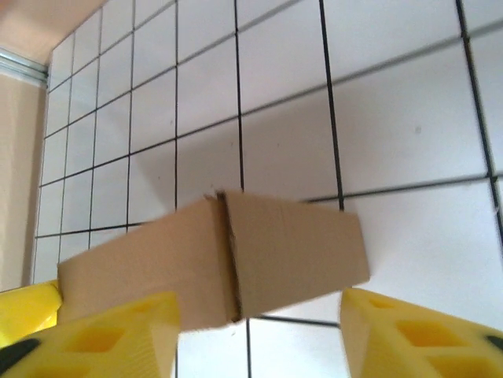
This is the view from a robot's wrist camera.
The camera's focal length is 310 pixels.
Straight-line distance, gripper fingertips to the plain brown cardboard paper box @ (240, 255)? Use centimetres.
2.9

